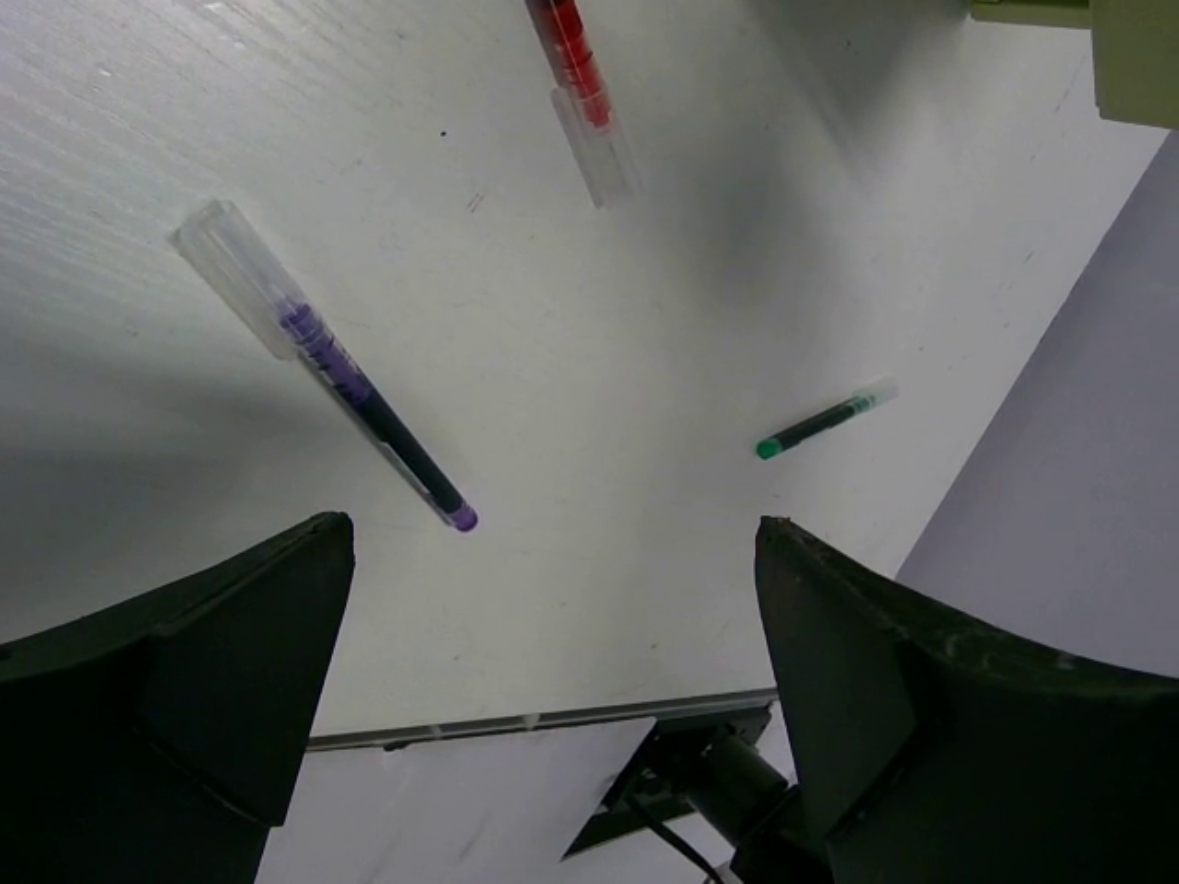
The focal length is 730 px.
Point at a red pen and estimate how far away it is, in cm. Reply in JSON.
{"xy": [583, 105], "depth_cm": 22.0}
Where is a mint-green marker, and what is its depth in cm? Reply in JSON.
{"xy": [881, 391], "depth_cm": 48.4}
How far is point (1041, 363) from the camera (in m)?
0.717
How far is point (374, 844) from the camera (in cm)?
32.7
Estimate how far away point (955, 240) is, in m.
0.451
